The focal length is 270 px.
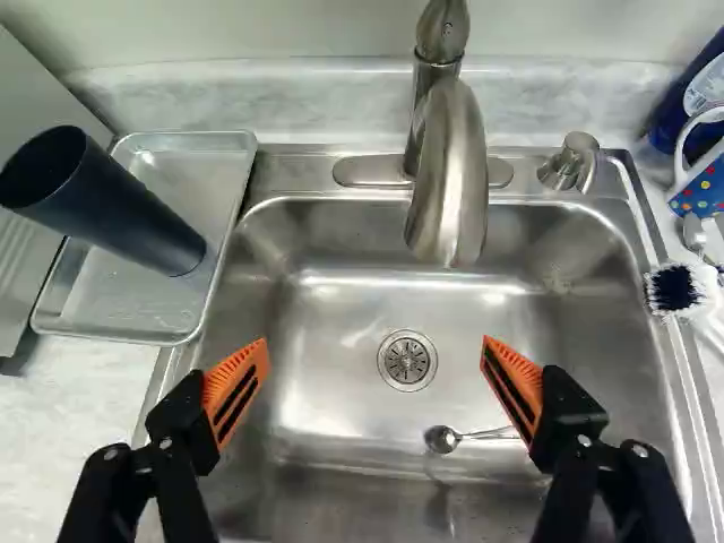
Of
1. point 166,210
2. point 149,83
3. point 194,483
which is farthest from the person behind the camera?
point 149,83

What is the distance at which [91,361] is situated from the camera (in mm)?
326

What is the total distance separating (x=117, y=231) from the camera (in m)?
0.256

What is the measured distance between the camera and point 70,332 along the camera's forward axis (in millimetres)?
326

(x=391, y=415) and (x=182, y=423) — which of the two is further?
(x=391, y=415)

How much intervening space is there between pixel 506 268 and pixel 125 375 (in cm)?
59.5

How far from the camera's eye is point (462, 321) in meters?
0.535

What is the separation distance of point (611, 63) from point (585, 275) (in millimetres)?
281

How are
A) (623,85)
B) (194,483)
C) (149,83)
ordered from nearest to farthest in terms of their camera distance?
1. (194,483)
2. (623,85)
3. (149,83)

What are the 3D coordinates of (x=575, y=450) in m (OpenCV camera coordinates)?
(0.076, 0.063, 0.100)

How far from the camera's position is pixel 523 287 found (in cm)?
52.1

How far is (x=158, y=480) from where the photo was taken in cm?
9.2

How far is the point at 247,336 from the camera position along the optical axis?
0.412m

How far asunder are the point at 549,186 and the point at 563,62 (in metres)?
0.151

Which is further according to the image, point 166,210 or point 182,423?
point 166,210

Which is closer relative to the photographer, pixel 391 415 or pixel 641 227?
pixel 641 227

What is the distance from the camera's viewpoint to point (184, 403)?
0.383ft

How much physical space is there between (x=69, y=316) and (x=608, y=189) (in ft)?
2.472

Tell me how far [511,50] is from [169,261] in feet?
1.652

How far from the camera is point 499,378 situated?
155 mm

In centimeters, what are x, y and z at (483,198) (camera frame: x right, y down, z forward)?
(6.4, -4.9, 15.5)

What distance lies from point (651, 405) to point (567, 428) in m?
0.318

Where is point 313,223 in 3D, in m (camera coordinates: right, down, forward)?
(-0.097, -0.098, 0.445)
